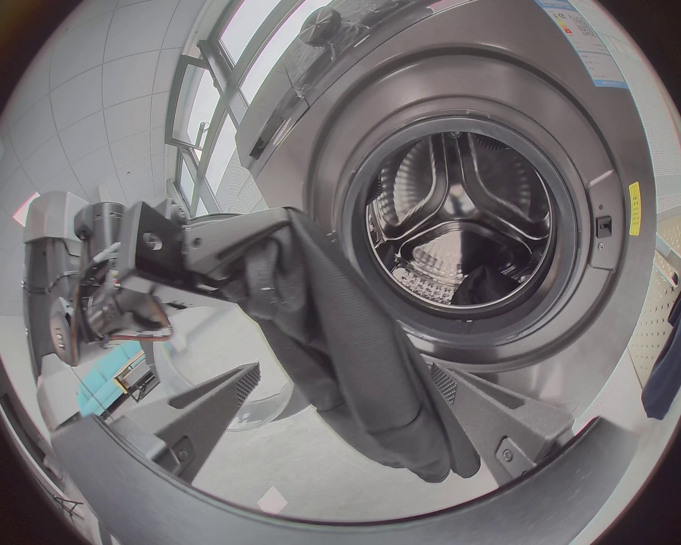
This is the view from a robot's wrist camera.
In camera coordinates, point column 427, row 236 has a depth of 50.1 cm.
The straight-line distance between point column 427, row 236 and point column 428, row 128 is 39.3 cm.
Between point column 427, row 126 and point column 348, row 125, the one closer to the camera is point column 427, row 126.
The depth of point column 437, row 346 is 29.3 cm.
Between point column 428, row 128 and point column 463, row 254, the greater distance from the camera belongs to point column 463, row 254.
